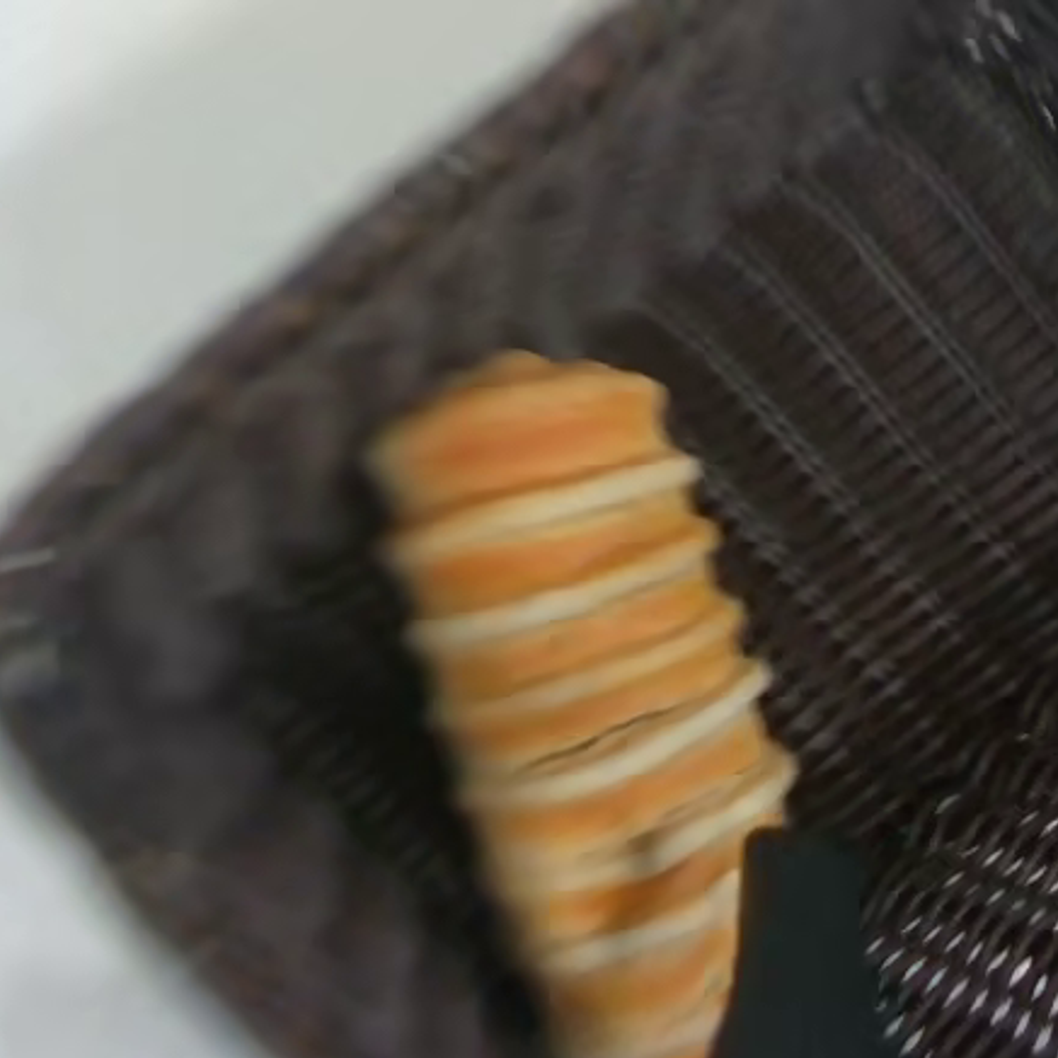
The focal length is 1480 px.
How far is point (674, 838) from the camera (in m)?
0.277
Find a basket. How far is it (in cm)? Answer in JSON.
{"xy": [962, 272], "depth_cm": 36.5}
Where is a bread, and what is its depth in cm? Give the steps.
Location: (594, 691)
Edges: (459, 778), (767, 676)
Size in the image = sqrt((767 - 459)**2 + (778 - 676)**2) = 324 px
True size ~ 6.5 cm
Distance from the camera = focal length * true size / size in the image = 1480 * 6.5 / 324 = 29.7 cm
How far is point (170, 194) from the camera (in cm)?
32.9
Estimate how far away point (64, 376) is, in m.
0.321
